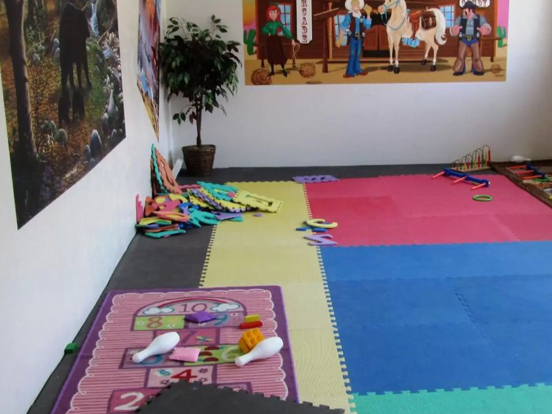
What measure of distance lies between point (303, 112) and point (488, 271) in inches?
127

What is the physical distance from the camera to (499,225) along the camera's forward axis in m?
5.20

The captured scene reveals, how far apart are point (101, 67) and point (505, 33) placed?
4208 mm

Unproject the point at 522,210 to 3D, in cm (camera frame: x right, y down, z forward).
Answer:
(182, 3, 555)

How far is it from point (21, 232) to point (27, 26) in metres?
0.81

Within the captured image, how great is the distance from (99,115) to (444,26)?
12.8ft

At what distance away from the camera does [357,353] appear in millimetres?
3375

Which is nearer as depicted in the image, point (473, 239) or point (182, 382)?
point (182, 382)

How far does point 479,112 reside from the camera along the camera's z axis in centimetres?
716

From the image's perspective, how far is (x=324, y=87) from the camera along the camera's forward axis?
23.3 feet

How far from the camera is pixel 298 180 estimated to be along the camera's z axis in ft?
21.8

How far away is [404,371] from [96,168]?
6.44 ft

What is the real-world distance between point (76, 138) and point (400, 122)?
13.3ft

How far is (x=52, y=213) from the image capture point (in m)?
3.37

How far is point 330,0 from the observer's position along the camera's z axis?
689 cm

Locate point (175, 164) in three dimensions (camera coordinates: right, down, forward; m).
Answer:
(-0.89, -0.38, 7.02)

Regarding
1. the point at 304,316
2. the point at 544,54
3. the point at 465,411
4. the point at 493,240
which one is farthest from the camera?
the point at 544,54

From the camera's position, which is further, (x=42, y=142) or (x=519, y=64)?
(x=519, y=64)

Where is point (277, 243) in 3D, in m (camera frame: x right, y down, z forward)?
(0.01, 0.23, 4.95)

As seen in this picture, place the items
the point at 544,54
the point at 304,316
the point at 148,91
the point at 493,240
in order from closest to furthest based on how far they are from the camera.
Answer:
the point at 304,316
the point at 493,240
the point at 148,91
the point at 544,54

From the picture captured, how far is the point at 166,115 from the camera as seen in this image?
678 centimetres

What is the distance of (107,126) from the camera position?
435 centimetres

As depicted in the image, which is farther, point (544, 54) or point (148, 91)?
point (544, 54)
